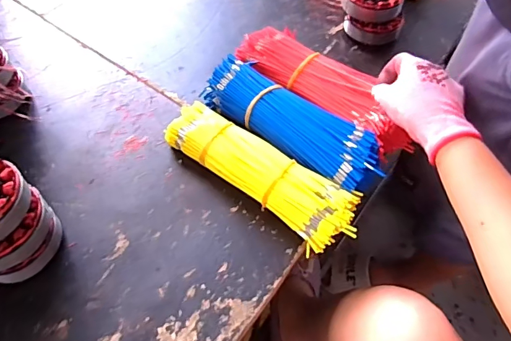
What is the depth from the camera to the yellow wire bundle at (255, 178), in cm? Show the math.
Edges: (167, 126), (354, 235)
True size across the line of sight ~ 25.7 cm
Size in the image = sqrt((354 - 167)**2 + (235 - 126)**2) = 216 px
Focal length ~ 430 px
Depth = focal length * true size / size in the image = 430 * 25.7 / 216 = 51.2 cm
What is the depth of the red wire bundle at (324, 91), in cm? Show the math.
Edges: (245, 35), (413, 148)
True size across the line of sight ~ 27.1 cm
Size in the image = sqrt((413 - 245)**2 + (148 - 35)**2) = 202 px
Depth = focal length * true size / size in the image = 430 * 27.1 / 202 = 57.7 cm
